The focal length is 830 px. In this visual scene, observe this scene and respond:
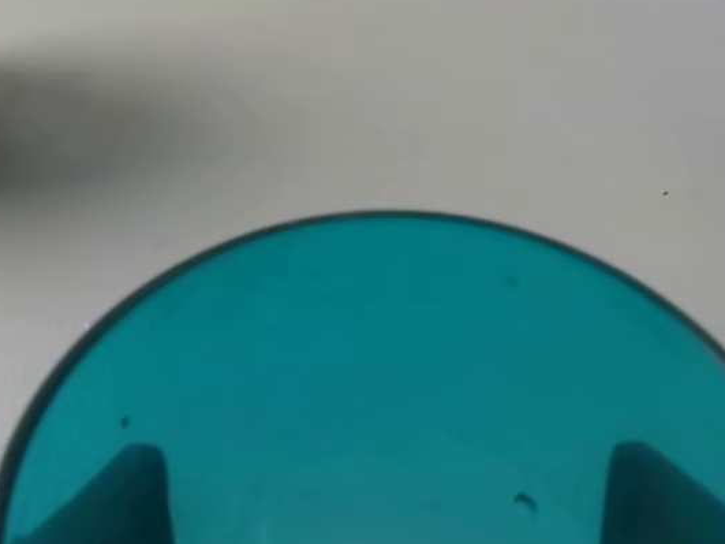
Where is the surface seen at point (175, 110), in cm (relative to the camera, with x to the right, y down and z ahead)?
(-5.8, -5.1, 25.9)

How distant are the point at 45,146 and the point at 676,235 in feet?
0.60

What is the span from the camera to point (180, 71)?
0.887 feet

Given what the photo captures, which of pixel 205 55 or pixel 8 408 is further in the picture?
pixel 205 55

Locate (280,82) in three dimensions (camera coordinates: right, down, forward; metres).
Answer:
(-0.026, -0.060, 0.265)

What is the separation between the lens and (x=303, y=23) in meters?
0.28

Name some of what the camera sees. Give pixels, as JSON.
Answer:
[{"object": "tumbler", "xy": [388, 392]}]

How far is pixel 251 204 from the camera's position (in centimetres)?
23.2

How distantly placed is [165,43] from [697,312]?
0.19 metres

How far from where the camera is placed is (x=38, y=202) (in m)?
0.24

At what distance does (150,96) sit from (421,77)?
0.282ft

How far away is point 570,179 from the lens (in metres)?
0.23

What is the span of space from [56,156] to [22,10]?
0.08 meters

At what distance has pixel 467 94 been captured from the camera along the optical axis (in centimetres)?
25.6

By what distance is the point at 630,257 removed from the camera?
0.21 meters

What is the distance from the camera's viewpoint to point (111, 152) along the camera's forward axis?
0.816 ft
